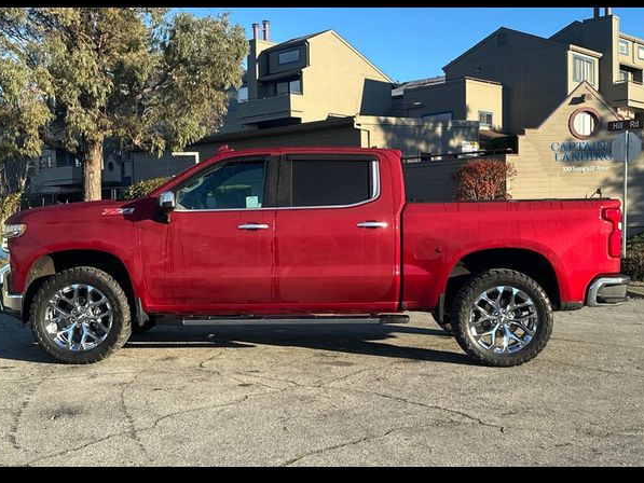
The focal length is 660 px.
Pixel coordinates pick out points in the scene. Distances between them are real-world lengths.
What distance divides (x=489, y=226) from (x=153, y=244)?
3.14m

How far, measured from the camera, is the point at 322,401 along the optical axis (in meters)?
5.14

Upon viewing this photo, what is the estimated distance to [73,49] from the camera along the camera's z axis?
15.1m

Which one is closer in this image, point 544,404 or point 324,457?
point 324,457

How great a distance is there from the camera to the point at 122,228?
621 cm

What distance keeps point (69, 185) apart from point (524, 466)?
43.0 m

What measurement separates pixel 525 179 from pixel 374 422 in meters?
14.1

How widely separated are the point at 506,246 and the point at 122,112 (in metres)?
13.5

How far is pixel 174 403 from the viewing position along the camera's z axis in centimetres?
510

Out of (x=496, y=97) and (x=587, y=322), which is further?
(x=496, y=97)

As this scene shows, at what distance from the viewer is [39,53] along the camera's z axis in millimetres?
14420

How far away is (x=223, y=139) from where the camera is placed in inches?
976

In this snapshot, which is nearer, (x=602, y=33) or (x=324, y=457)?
(x=324, y=457)

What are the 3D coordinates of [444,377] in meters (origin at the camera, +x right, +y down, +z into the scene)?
(1.08, 1.20, 5.81)

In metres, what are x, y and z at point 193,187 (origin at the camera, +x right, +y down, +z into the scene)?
(-1.23, -0.52, 6.31)

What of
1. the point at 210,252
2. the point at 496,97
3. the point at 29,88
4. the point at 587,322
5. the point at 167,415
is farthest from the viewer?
the point at 496,97

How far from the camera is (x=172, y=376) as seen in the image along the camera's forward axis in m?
5.88

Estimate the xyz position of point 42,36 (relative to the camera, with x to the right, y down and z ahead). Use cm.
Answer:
(-637, -468, 1488)

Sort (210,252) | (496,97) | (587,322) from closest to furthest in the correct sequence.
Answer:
(210,252)
(587,322)
(496,97)

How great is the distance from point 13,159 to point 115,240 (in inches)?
465

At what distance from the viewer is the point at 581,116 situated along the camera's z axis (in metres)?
17.5

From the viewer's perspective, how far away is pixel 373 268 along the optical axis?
20.2 ft

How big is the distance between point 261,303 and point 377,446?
7.81 feet
